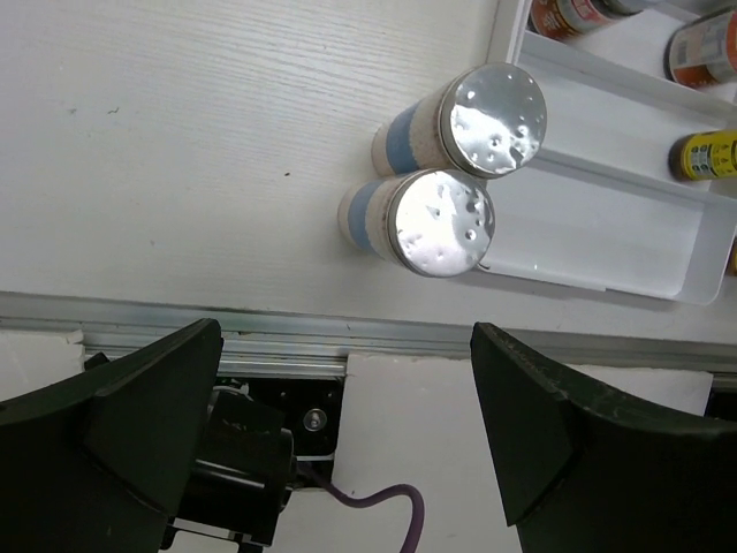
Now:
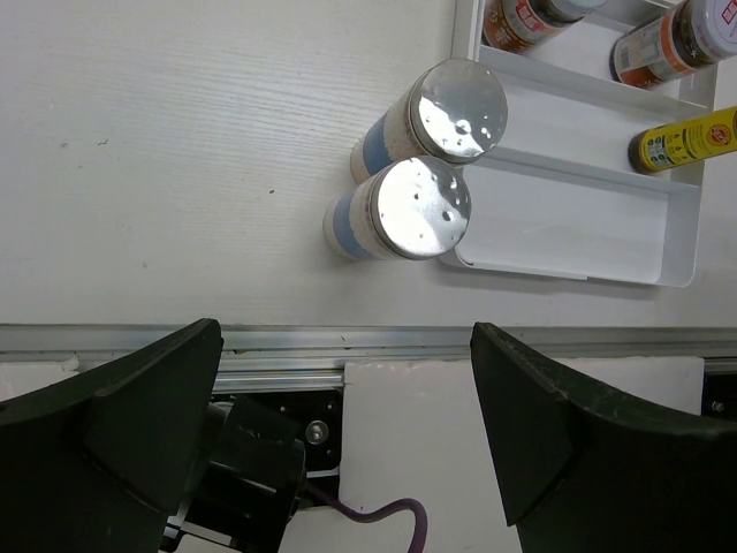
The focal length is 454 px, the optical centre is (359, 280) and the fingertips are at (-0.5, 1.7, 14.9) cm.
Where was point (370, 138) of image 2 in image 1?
[394, 132]
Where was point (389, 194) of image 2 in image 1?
[409, 211]
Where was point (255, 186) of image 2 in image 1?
[270, 167]
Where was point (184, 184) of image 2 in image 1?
[197, 161]
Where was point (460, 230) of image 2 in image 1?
[481, 250]
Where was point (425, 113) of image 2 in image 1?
[456, 119]
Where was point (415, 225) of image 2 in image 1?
[434, 243]
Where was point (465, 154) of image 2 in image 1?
[495, 170]
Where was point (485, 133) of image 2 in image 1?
[519, 147]
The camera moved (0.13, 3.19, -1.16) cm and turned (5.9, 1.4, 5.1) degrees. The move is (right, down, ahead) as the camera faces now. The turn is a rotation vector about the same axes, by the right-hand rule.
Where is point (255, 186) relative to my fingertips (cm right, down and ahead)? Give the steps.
Match in image 1: (270, 167)
Lens distortion: small
Without the rotation = (270, 167) rotated by (-5.9, -1.4, -5.1) degrees = (253, 224)
Disparity in y = 224 - 186 = 38 px
Pixels from centre = 224 - 280 = -56 px
Depth = (focal length · move down - pixels from centre · move ahead) / disparity = (454 · 3.19 - (-56) · (-1.16)) / 38 = (1448.26 - 64.96) / 38 = 1383.3 / 38 = 36.4 cm
Right of the camera = (x - centre x) · depth / focal length = (255 - 359) · 36.4 / 454 = -8.3 cm
Down from the camera = (y - centre y) · depth / focal length = (186 - 280) · 36.4 / 454 = -7.5 cm
Offset = (right, down, depth) - fingertips = (-8.3, -7.5, 36.4) - (-0.5, 1.7, 14.9) = (-7.8, -9.2, 21.5) cm
Is that point where the fingertips would close? no
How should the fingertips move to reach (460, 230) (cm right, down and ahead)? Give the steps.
Match in image 1: (481, 250)
Lens distortion: small
Without the rotation = (481, 250) rotated by (-5.9, -1.4, -5.1) degrees = (468, 287)
Disparity in y = 287 - 230 = 57 px
Pixels from centre = 287 - 280 = 7 px
Depth = (focal length · move down - pixels from centre · move ahead) / disparity = (454 · 3.19 - 7 · (-1.16)) / 57 = (1448.26 - (-8.12)) / 57 = 1456.38 / 57 = 25.6 cm
Right of the camera = (x - centre x) · depth / focal length = (460 - 359) · 25.6 / 454 = 5.7 cm
Down from the camera = (y - centre y) · depth / focal length = (230 - 280) · 25.6 / 454 = -2.8 cm
Offset = (right, down, depth) - fingertips = (5.7, -2.8, 25.6) - (-0.5, 1.7, 14.9) = (6.2, -4.5, 10.7) cm
Is that point where the fingertips would close? no
